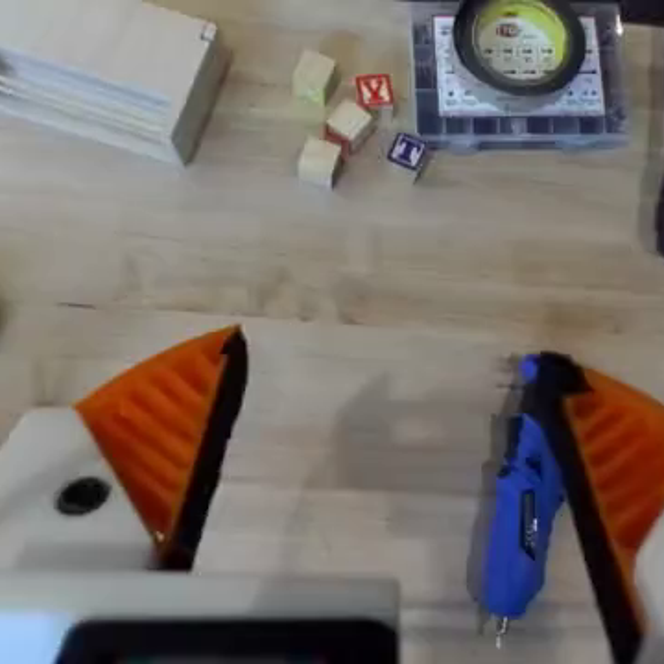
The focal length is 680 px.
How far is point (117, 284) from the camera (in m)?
0.564
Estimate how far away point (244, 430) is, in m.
0.549
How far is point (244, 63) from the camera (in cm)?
61.3
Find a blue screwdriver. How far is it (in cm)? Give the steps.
Location: (528, 476)
Edges: (511, 618), (539, 425)
Size in pixels = sqrt((539 - 511)**2 + (618 - 425)**2) = 195 px
Actual size ~ 14.6 cm
Distance from the camera = focal length * actual size / size in pixels = 680 * 14.6 / 195 = 50.9 cm
